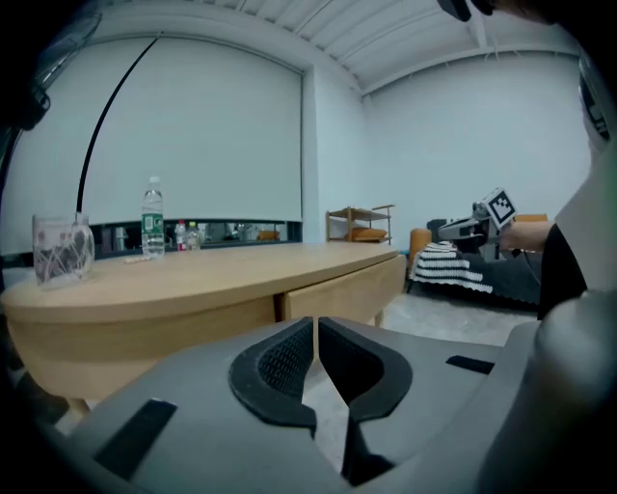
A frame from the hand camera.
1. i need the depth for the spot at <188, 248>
0.664 meters.
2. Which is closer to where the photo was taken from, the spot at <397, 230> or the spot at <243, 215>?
The spot at <243, 215>.
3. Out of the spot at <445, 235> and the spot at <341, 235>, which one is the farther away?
The spot at <341, 235>.
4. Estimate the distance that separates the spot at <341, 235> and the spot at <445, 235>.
1.115 meters.
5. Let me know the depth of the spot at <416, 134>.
1.281 meters.
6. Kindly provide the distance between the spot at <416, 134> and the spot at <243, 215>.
2.113 meters.
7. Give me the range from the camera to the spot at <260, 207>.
1.074 meters.
